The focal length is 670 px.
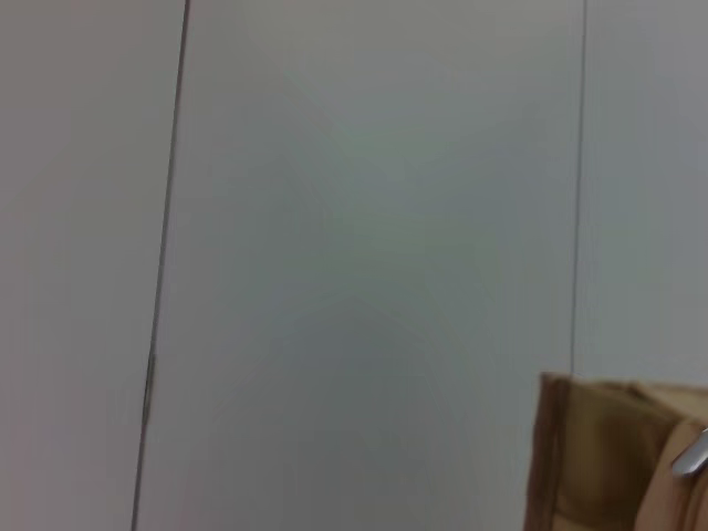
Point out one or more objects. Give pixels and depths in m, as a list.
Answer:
- pale wall (365, 221): 0.502 m

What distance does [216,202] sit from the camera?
17.53 inches

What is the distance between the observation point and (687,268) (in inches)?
28.78

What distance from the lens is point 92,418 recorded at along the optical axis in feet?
1.390

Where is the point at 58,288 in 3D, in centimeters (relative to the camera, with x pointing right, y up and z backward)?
(-17.6, -1.2, -41.5)

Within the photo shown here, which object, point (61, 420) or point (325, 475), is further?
point (325, 475)

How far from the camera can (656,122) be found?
70.6cm

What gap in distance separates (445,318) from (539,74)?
24.0 centimetres

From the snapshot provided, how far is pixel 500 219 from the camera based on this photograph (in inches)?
22.54

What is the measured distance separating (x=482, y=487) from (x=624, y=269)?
0.263 meters

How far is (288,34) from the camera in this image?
18.54 inches

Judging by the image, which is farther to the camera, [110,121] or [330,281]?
[330,281]

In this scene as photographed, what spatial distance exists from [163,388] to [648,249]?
1.657 ft

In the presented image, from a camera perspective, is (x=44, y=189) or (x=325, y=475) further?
(x=325, y=475)

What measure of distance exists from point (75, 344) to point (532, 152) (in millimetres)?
404

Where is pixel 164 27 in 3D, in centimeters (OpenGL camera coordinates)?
(-12.0, 15.9, -44.8)

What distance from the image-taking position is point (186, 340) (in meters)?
0.441

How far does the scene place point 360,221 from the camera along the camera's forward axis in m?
0.500
